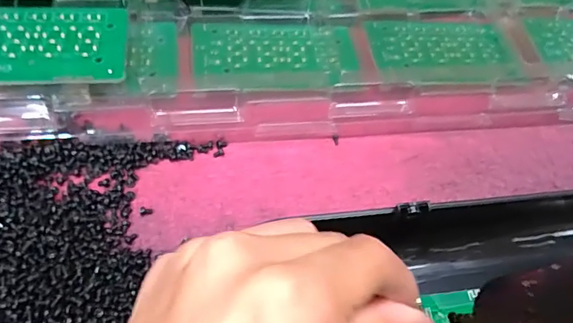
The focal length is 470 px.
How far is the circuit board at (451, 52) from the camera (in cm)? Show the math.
Edges: (372, 54), (512, 54)
True size ≈ 9.3 cm
Size in pixels = 512 - 372 = 140 px
Depth = focal length * true size / size in pixels = 470 * 9.3 / 140 = 31.2 cm
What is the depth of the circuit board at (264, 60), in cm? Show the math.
Edges: (192, 55), (356, 56)
True size ≈ 10.5 cm
Size in pixels = sqrt((356 - 192)^2 + (56 - 55)^2) = 164 px
Depth = focal length * true size / size in pixels = 470 * 10.5 / 164 = 30.1 cm
